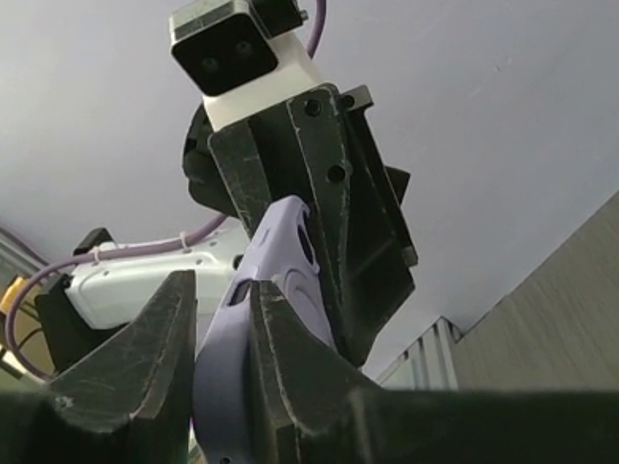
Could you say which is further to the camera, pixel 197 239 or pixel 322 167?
pixel 197 239

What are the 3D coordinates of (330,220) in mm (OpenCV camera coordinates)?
(8, -5, 254)

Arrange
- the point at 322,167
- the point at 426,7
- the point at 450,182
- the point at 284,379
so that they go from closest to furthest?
the point at 284,379
the point at 322,167
the point at 426,7
the point at 450,182

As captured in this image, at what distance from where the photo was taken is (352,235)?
277 millimetres

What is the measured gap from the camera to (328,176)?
265 millimetres

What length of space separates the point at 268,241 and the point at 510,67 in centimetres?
60.9

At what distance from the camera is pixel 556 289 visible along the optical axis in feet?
2.276

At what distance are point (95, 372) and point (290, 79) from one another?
9.19 inches

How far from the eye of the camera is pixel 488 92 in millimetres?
742

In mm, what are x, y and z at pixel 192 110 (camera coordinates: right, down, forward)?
(-148, -154, 769)

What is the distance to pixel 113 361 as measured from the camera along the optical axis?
0.290 feet

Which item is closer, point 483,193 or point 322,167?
point 322,167

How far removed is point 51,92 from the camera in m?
0.774

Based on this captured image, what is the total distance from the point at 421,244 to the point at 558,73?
0.259 m

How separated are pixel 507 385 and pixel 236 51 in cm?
50.5

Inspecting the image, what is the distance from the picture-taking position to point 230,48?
28.2 cm

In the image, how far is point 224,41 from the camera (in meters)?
0.278

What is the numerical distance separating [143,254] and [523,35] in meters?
0.493

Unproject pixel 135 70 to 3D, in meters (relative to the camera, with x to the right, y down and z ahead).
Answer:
(-0.218, -0.203, 0.754)

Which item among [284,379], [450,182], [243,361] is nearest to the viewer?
[284,379]

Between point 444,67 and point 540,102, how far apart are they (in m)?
0.117

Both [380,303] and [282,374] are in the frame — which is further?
[380,303]

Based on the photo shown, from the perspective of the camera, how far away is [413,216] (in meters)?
0.819
